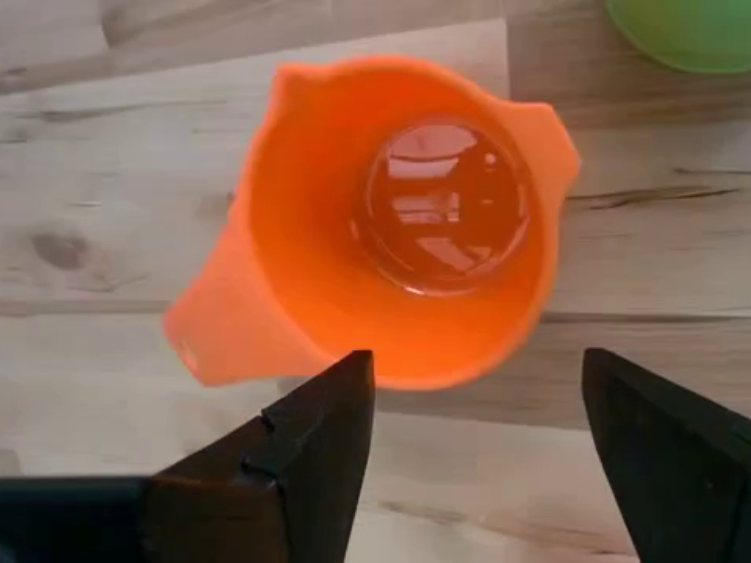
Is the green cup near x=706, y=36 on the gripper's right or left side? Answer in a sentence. To reach the green cup near x=706, y=36, the hand has to go right.
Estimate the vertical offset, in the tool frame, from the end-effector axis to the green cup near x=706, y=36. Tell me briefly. The gripper should go 6.8cm up.
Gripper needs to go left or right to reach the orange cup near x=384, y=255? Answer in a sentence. The side of the gripper that the orange cup near x=384, y=255 is on is the left.
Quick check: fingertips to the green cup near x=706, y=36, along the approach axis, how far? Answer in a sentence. Counting only the direction the gripper points, the green cup near x=706, y=36 is ahead of the jaw tips by 3.2cm.
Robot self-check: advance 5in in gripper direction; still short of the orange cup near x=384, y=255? nope
